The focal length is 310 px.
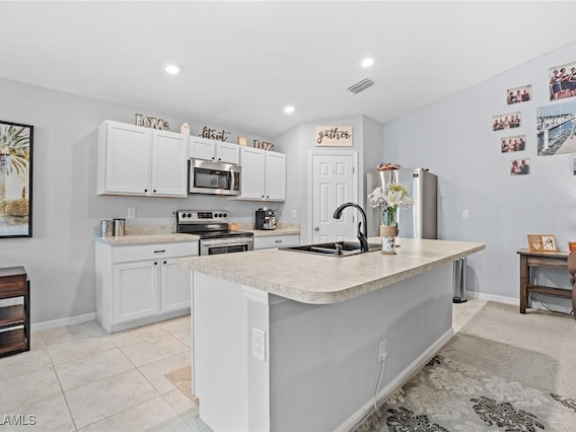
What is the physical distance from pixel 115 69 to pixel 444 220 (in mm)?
4536

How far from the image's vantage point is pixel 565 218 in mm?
3654

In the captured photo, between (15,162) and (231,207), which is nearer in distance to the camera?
(15,162)

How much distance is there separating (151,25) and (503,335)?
416 cm

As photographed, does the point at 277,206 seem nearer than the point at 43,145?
No

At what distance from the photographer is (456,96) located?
176 inches

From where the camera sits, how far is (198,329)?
1.74 meters

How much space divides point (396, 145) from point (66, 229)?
185 inches

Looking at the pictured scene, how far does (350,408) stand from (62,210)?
3264 mm

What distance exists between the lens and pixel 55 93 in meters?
3.16

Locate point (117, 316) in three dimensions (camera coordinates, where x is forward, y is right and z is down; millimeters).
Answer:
(3006, -1655, 977)

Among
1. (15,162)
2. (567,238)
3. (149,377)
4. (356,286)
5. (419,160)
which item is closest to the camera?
(356,286)

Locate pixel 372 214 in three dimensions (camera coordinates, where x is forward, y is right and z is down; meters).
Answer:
(4.67, 1.29, -0.02)

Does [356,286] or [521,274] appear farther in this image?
[521,274]

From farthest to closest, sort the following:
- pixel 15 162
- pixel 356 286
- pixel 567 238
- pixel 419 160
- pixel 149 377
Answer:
1. pixel 419 160
2. pixel 567 238
3. pixel 15 162
4. pixel 149 377
5. pixel 356 286

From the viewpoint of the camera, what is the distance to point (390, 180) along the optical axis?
444 centimetres

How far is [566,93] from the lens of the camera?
3.66 metres

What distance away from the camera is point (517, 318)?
136 inches

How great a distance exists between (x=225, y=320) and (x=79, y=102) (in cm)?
312

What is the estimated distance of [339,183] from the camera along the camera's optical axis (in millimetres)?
4764

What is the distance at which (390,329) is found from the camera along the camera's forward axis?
6.47ft

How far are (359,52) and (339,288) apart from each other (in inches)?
114

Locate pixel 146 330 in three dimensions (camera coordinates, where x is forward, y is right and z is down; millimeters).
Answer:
(3118, -1422, 1147)
